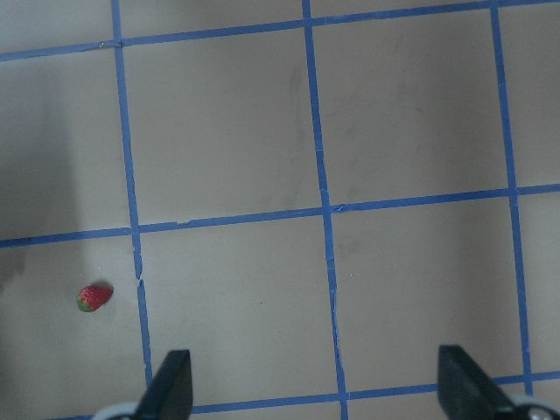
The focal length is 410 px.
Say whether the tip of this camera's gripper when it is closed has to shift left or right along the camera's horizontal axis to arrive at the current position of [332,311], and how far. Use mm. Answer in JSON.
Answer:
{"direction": "right", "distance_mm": 52}

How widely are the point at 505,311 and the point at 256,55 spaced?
447 millimetres

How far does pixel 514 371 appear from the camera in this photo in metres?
0.507

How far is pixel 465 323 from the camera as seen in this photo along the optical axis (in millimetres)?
508

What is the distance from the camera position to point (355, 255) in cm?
50.9

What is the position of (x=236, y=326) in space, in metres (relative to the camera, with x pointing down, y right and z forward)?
(0.145, -0.056, 0.510)

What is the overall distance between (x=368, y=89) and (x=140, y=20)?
29.9cm

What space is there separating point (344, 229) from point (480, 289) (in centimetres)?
18.6

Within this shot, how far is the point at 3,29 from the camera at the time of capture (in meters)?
0.509

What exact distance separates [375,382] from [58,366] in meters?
0.402

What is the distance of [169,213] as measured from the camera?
0.510 metres

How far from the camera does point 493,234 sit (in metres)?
0.506

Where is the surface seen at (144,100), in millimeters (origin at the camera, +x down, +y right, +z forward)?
(-140, -171, 509)

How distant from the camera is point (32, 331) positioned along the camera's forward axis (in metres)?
0.512

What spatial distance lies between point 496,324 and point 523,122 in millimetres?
254

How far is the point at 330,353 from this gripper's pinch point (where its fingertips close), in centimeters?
37.3

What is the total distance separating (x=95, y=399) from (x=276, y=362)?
23.3 cm

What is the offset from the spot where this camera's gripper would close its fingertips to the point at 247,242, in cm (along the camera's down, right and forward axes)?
(-1.9, -5.5, 34.9)

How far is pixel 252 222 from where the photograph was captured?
0.509 meters

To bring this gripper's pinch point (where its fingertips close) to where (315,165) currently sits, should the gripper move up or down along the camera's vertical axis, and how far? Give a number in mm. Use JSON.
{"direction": "up", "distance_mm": 115}

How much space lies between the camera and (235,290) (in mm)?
510

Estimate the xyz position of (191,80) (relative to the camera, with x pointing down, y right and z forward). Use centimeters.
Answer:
(-16.5, -11.3, 50.8)
